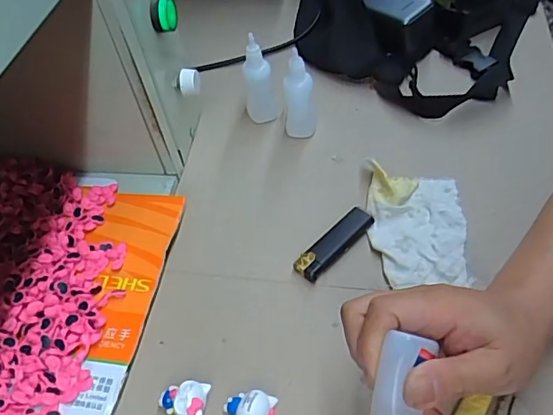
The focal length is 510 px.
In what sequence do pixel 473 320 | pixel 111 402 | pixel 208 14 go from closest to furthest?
pixel 473 320
pixel 111 402
pixel 208 14

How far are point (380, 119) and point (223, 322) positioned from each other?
0.909ft

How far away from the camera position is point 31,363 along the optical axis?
36.6 centimetres

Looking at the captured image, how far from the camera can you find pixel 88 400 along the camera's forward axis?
13.90 inches

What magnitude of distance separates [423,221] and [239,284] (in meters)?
0.168

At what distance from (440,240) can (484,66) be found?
249 millimetres

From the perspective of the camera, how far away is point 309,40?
63.3 centimetres

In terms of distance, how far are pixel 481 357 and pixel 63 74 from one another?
352 mm

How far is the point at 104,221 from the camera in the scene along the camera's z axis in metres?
0.452

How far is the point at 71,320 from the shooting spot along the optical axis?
38.0 centimetres

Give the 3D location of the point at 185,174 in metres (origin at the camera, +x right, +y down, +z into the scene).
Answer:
(-0.089, -0.032, 0.502)

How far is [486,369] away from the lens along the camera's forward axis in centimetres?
25.3

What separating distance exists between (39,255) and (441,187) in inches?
14.09

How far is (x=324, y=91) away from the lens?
569mm

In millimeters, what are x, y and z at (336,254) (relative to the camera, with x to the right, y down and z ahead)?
(50, 39, 421)

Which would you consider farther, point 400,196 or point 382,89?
point 382,89

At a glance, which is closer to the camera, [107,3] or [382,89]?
[107,3]

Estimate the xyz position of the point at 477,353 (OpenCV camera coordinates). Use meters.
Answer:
(0.103, 0.075, 0.262)

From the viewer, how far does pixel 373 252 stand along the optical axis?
0.422 m

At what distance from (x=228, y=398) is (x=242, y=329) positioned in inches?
2.30

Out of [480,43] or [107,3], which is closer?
[107,3]

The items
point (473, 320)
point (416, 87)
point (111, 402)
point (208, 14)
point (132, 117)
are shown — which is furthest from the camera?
point (208, 14)

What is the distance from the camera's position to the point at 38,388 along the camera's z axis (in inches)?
14.02
